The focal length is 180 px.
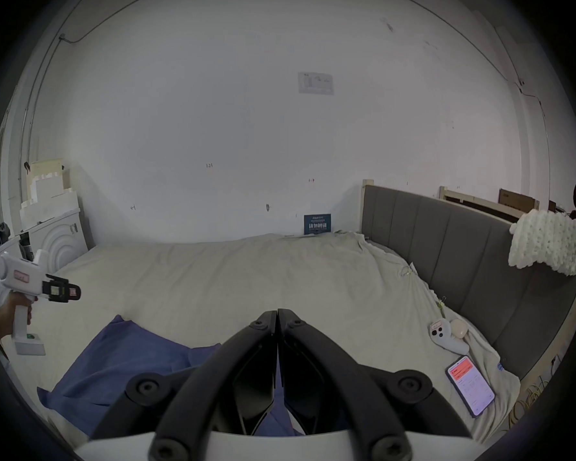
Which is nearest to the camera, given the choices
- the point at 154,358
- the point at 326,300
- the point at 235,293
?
the point at 154,358

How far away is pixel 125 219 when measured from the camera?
101.3cm

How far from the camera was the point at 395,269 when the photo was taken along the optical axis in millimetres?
631

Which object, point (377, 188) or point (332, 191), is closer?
point (377, 188)

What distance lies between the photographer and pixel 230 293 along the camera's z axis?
576 millimetres

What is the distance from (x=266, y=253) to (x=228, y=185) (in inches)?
19.36

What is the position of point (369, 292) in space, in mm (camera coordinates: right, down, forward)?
(266, 198, 538)

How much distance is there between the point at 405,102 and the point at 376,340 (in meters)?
1.52

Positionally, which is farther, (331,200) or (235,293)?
(331,200)

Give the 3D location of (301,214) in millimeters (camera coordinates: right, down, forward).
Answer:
(83, -100, 1157)

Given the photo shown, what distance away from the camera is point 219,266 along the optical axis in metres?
0.76

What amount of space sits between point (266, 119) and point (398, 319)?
1.14m

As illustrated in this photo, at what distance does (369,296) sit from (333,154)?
2.849 ft

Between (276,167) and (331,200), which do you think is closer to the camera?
(276,167)

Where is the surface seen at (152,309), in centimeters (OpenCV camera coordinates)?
(-44.0, 26.1, 45.6)

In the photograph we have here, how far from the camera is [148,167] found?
94.1 centimetres

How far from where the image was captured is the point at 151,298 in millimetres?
510

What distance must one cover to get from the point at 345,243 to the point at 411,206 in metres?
0.40

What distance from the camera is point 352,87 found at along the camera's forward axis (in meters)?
0.93

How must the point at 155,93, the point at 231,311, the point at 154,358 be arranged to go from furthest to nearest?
the point at 155,93, the point at 231,311, the point at 154,358

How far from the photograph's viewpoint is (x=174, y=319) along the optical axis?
0.43 metres

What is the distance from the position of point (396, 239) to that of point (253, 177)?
2.754 feet

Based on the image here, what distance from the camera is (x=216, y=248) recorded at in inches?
38.04
